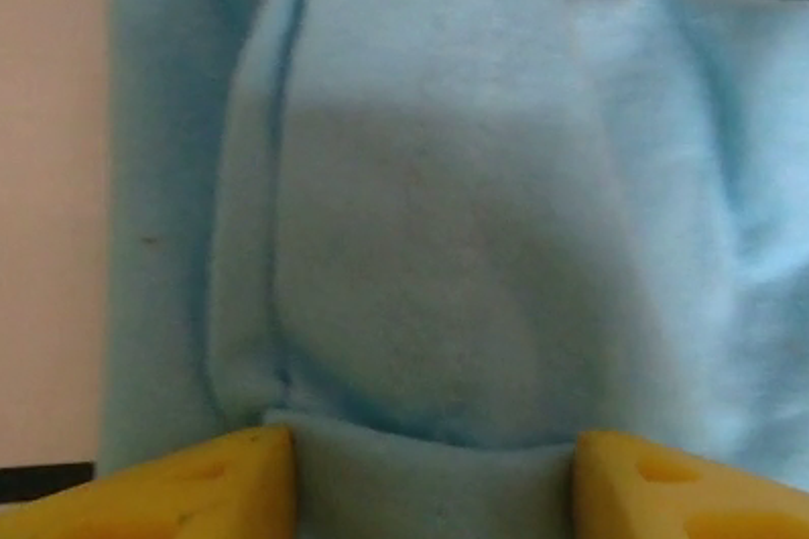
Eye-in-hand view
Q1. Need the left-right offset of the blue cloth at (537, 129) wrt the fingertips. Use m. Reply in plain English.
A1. 0.015 meters right, approximately.

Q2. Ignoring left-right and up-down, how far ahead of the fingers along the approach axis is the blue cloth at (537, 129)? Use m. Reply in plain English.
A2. 0.037 meters along the approach axis.

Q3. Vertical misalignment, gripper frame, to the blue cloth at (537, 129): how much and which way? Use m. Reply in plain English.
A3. The blue cloth at (537, 129) is 0.027 meters up.

